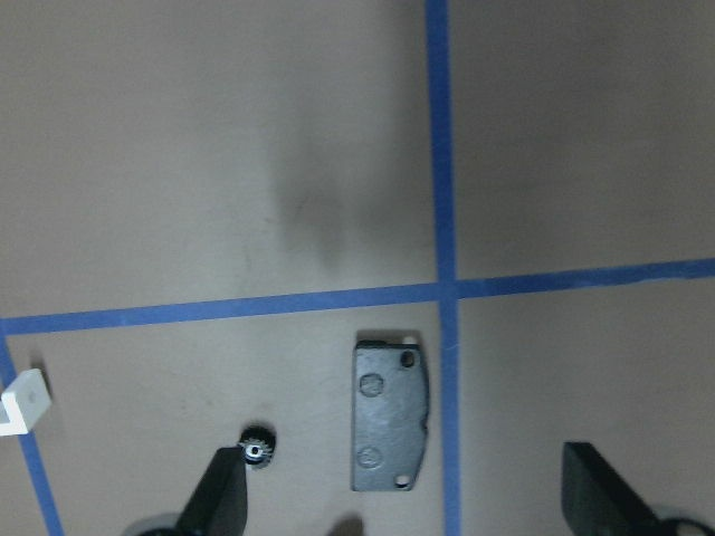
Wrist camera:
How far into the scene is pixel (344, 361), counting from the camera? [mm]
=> Depth: 279 millimeters.
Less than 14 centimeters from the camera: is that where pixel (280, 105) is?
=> No
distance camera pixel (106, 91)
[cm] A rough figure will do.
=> I'd say 24 centimeters.
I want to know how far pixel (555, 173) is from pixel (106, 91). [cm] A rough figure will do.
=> roughly 21 centimeters
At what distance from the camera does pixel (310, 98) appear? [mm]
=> That's 240 millimeters.
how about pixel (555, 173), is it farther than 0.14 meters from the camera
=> Yes
